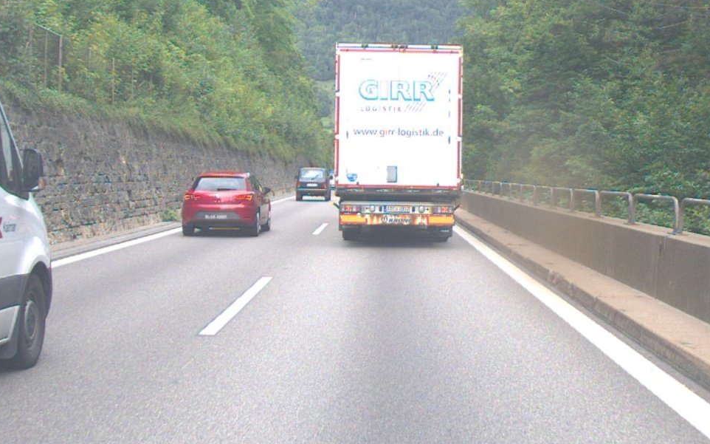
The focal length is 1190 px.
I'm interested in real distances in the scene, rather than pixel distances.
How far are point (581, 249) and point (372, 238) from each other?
8.63 meters

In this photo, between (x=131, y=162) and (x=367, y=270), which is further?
(x=131, y=162)

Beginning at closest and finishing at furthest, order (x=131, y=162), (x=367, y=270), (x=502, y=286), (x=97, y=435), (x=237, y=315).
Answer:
(x=97, y=435), (x=237, y=315), (x=502, y=286), (x=367, y=270), (x=131, y=162)

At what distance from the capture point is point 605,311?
12937mm

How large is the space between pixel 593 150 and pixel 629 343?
123ft

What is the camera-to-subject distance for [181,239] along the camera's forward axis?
25507mm

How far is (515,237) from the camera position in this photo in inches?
984

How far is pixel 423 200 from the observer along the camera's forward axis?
26.9 meters

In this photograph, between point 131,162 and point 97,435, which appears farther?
point 131,162

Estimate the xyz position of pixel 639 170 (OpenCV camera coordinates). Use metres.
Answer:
(9.77, -1.69, 40.47)

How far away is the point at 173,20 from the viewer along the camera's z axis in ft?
158

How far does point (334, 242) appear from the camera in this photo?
25142 millimetres

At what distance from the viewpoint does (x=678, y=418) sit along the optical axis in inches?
296

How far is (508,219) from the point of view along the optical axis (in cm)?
2953

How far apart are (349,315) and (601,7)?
41.3 meters

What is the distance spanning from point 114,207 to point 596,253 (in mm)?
13943

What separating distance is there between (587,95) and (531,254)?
106ft

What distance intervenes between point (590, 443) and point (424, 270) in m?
11.7

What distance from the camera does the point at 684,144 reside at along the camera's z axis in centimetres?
3440

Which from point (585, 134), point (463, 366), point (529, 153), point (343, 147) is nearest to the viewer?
point (463, 366)

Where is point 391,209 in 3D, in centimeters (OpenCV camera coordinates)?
(72, -24, 2359)

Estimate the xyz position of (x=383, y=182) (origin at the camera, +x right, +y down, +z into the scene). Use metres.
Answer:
(0.56, -0.74, 23.22)

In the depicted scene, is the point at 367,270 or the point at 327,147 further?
the point at 327,147
